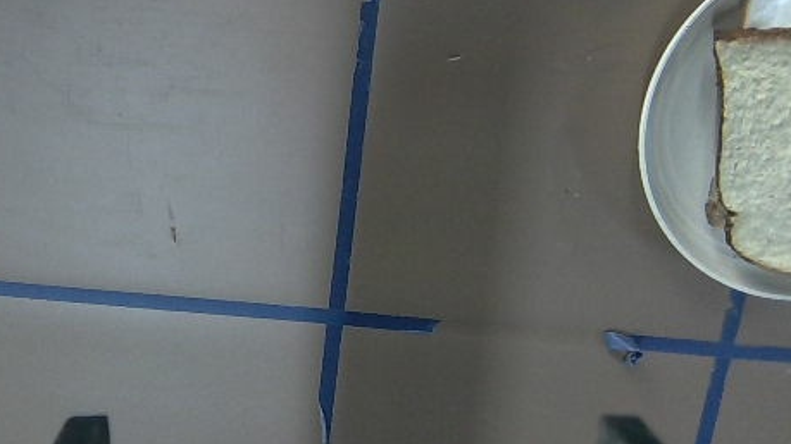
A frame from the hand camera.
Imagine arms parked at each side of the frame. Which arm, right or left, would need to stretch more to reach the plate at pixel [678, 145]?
left

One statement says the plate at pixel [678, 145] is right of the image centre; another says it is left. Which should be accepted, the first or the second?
the first

